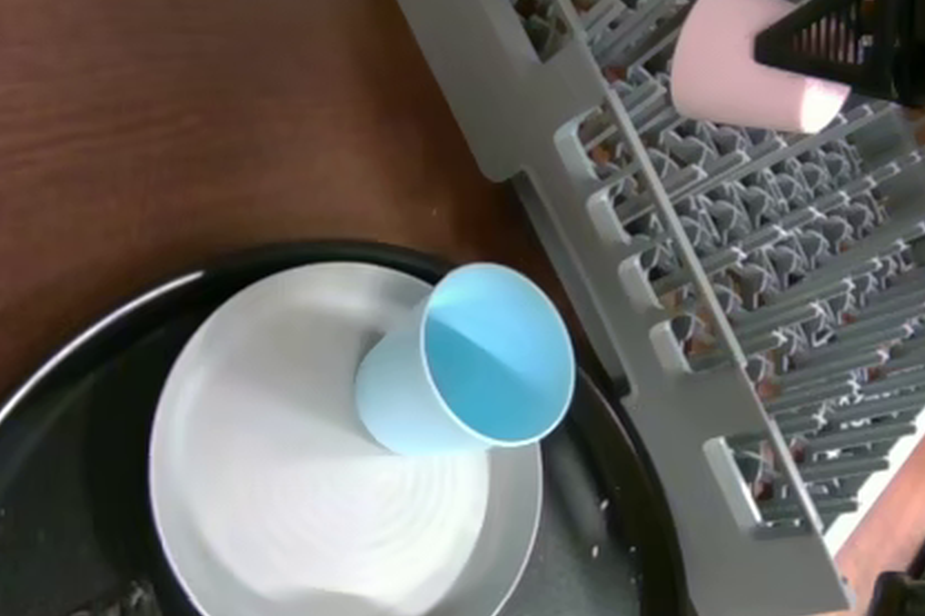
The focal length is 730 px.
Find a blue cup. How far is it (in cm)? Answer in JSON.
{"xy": [474, 363], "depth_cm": 31.7}
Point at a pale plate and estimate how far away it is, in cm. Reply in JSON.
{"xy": [296, 539], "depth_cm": 31.4}
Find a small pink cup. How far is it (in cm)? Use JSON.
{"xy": [717, 61], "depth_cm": 39.6}
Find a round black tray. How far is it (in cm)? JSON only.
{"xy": [7, 559], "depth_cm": 25.5}
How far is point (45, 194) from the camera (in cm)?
29.8
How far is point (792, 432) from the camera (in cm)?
49.2
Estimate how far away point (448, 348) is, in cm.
31.7
